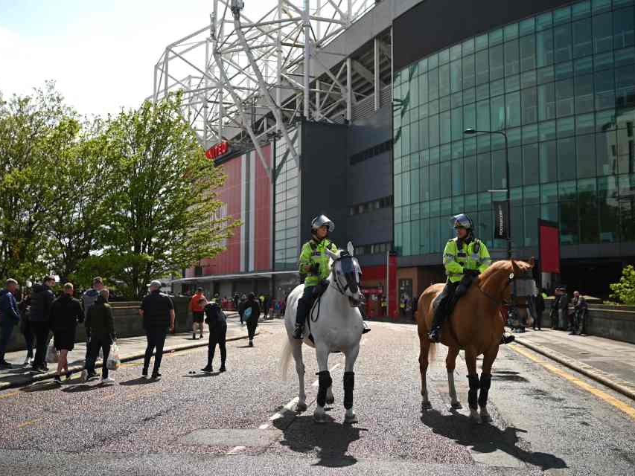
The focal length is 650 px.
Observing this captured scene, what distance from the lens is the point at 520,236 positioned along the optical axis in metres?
47.0

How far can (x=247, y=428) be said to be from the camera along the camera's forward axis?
7.51 m

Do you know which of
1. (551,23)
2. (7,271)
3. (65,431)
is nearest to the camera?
(65,431)

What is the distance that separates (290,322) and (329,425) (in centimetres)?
191

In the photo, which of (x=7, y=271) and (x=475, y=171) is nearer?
(x=7, y=271)

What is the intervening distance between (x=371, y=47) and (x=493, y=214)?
81.4ft

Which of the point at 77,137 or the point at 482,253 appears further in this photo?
the point at 77,137

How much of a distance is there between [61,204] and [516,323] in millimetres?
20705

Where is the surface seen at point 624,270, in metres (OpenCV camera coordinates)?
(12.63, 1.33, 26.82)

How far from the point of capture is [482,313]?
809cm

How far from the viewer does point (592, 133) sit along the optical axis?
43.6 metres

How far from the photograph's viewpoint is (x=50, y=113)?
87.6ft

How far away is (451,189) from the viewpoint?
53093 millimetres

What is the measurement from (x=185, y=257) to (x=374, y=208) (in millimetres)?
38347

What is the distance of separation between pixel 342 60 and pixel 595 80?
98.1ft

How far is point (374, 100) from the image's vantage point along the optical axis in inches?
2687

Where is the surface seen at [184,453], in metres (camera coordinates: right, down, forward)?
(-1.30, 2.10, 6.28)

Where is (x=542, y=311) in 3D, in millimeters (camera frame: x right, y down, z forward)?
(10373, 3384, 30047)

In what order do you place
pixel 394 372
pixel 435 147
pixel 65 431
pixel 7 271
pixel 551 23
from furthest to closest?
pixel 435 147 > pixel 551 23 > pixel 7 271 > pixel 394 372 > pixel 65 431

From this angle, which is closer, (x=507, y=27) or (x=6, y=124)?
(x=6, y=124)

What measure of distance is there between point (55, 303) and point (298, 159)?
5742 centimetres

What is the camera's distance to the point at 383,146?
64.4 m

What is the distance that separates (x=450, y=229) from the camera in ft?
174
